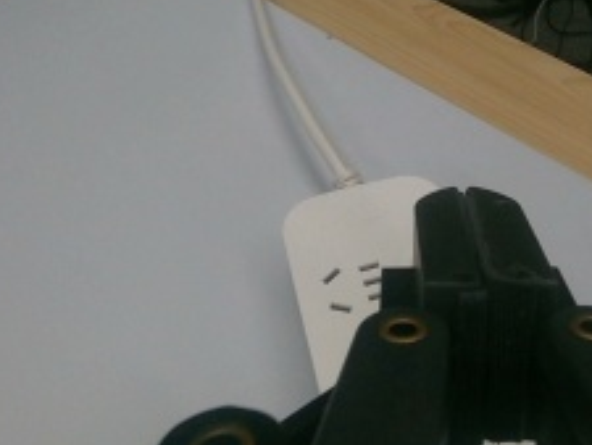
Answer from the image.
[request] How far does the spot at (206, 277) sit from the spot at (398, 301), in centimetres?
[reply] 18.4
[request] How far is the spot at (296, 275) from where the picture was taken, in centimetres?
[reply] 21.7
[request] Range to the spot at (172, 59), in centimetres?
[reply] 35.6
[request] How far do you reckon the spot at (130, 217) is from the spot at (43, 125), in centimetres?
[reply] 8.8
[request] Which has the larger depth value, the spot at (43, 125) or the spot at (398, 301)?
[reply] spot at (43, 125)
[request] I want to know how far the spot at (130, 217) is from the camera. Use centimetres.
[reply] 28.6
